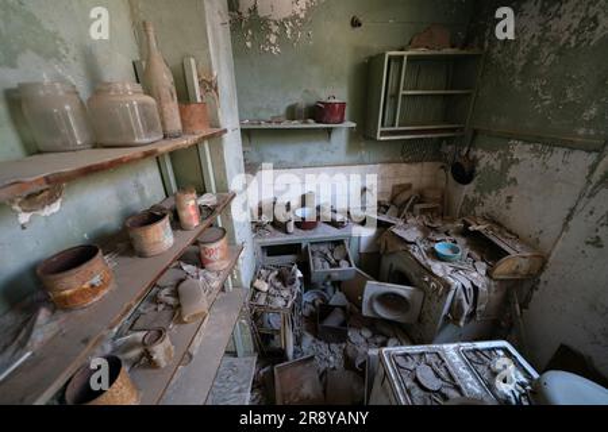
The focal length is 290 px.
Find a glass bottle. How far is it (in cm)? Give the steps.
Pixel: (161, 85)
Endpoints: (145, 22), (174, 137)
Size in the image = sqrt((174 - 145)^2 + (137 - 22)^2) = 119 px
True size: about 28.7 cm
Distance from the camera = focal length * true size / size in the image = 290 * 28.7 / 119 = 69.9 cm
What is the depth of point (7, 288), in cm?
52.9
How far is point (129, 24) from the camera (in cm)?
78.2
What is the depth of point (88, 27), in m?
0.662
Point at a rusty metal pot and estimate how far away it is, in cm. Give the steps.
Pixel: (76, 277)
Endpoints: (42, 282), (111, 270)
Size in the image = sqrt((111 - 42)^2 + (282 - 270)^2) = 70 px
True size: about 12.6 cm
Distance from the camera = focal length * true size / size in the image = 290 * 12.6 / 70 = 52.2 cm
